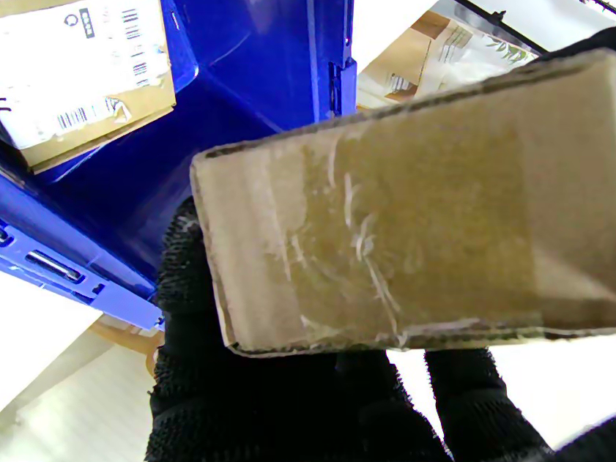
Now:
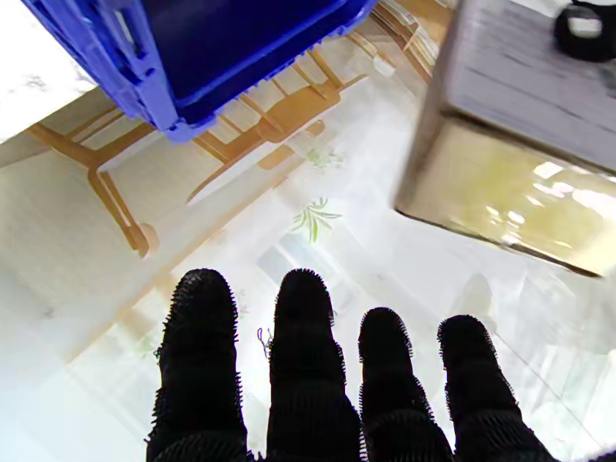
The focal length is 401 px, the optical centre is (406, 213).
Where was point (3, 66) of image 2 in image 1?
[40, 293]
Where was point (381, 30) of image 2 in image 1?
hidden
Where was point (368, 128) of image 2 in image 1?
hidden
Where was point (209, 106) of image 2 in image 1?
hidden
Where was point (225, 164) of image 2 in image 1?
hidden
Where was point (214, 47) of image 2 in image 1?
hidden
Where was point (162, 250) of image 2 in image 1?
hidden
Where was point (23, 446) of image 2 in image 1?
out of view
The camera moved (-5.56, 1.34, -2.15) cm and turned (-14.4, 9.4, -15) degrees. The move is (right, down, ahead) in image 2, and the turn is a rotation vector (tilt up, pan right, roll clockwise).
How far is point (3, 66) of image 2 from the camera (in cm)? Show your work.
Same point in image 1: (40, 293)
Lens distortion: too large to triangulate
Depth ≈ 30.9 cm
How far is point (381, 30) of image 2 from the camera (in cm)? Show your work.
Same point in image 1: hidden, so can't triangulate
Depth ≈ 86.4 cm
